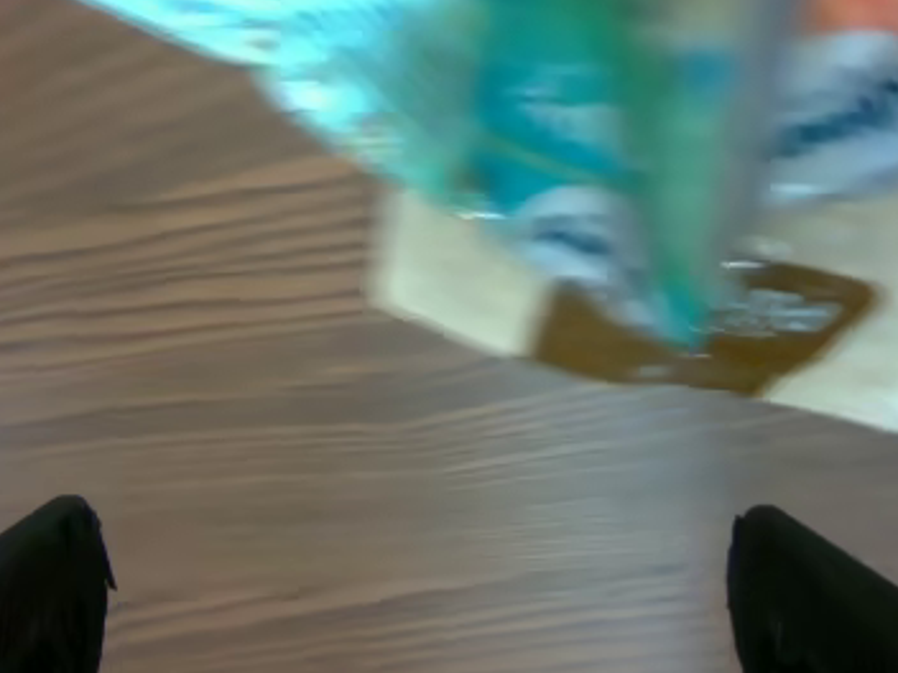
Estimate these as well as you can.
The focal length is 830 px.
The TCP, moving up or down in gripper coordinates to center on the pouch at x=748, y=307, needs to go 2.2 centimeters down.
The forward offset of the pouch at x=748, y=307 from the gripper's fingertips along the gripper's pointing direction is 9.6 centimeters.
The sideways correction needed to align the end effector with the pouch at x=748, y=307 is 7.2 centimeters right.
